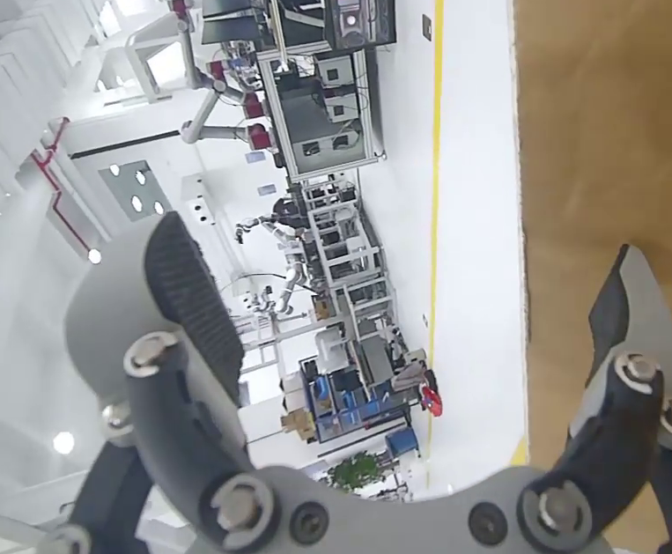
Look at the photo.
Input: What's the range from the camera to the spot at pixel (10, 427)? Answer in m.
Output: 5.31
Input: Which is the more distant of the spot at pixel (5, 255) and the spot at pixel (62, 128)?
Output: spot at pixel (62, 128)
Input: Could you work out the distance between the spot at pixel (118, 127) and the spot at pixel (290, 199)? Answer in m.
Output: 3.01
